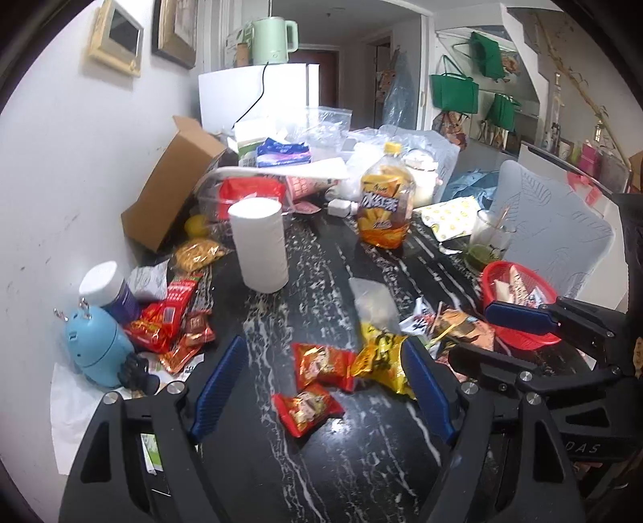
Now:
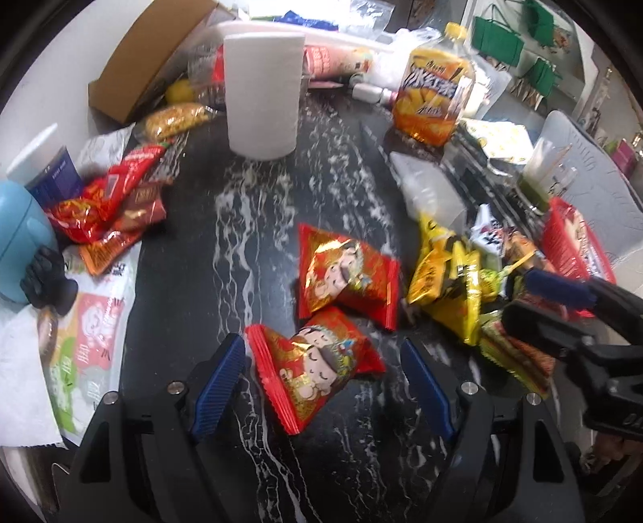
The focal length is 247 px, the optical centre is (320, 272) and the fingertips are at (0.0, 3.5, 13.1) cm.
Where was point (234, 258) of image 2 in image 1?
[260, 361]
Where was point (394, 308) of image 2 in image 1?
[350, 379]
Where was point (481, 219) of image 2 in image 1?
[415, 311]
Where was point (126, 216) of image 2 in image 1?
[188, 337]
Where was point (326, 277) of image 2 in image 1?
[310, 368]
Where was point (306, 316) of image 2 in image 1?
[302, 388]
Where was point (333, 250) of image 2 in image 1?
[313, 354]
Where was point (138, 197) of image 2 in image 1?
[192, 324]
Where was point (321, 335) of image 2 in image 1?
[306, 394]
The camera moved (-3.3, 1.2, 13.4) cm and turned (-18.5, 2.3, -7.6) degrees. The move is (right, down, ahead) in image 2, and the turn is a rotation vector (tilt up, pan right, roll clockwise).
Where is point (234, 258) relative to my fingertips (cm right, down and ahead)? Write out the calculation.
Same point in image 1: (260, 361)
Lens distortion: too large to triangulate
Depth ≈ 16.0 cm
Right of the camera ≈ -5.8 cm
Down from the camera ≈ -1.0 cm
Offset = (right, down, depth) − fingertips = (-5.8, -1.0, 16.0) − (0.0, 3.5, 13.1) = (-5.8, -4.5, 2.9) cm
Between the fingers? no
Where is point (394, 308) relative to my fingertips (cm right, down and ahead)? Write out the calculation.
Same point in image 1: (350, 379)
Lens distortion: small
Corrected for the turn = (350, 379) rotated by (18.5, -2.3, 7.6) degrees = (330, 295)
Parallax in x = 330 − 394 = -64 px
Pixels from centre = 330 − 320 = 10 px
Depth = (focal length × move right − pixels from centre × move ahead) ÷ parallax = (247 × (-3.3) − 10 × 13.4) ÷ (-64) = (-815.1 − 134) ÷ (-64) = -949.1 ÷ (-64) = 14.8 cm
Right of the camera ≈ 4.6 cm
Down from the camera ≈ 2.2 cm
Offset = (right, down, depth) − fingertips = (4.6, 2.2, 14.8) − (0.0, 3.5, 13.1) = (4.6, -1.3, 1.7) cm
Between the fingers? no
